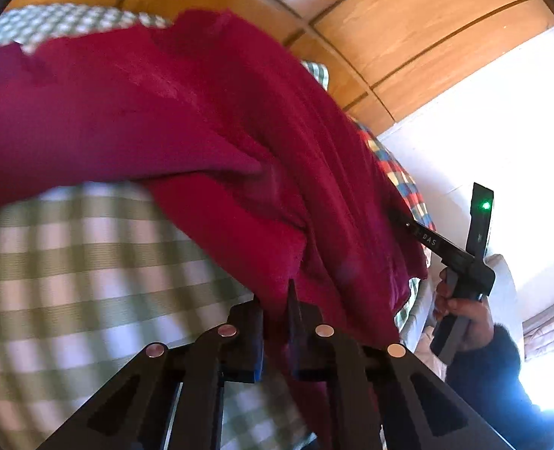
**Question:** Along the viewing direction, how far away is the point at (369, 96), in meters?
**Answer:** 0.766 m

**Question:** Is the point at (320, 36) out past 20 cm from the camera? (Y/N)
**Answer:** Y

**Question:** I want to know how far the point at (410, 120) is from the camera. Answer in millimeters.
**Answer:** 949 mm

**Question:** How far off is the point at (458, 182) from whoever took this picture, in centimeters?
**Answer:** 86.1 cm

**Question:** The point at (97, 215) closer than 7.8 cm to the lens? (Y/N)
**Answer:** N

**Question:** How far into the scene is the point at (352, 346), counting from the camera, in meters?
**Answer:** 0.072 m

